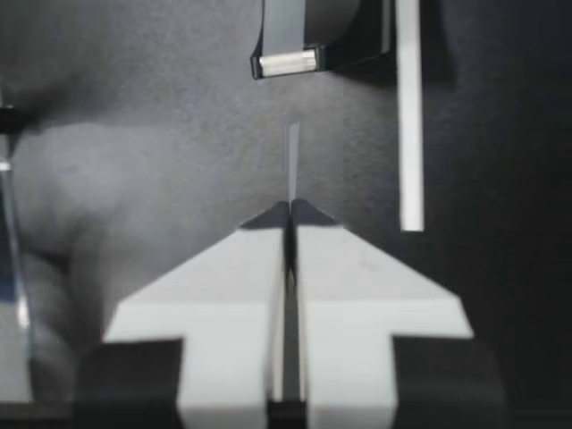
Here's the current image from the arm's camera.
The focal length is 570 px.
1. The point at (285, 29) is how far from the camera?
223 millimetres
2. The point at (558, 200) is how far from the camera?
244 millimetres
3. The point at (562, 390) is how far from the camera?
258 millimetres
4. The point at (199, 31) is how far from the camera?
322 millimetres
5. The point at (159, 154) is how far from the camera?
353 millimetres
6. The point at (136, 58) is how far from the camera?
348 millimetres
7. Along the viewing direction, how far away is the point at (494, 260)?
263 millimetres
8. what is distance between the point at (558, 200) and the point at (562, 390)
87 millimetres
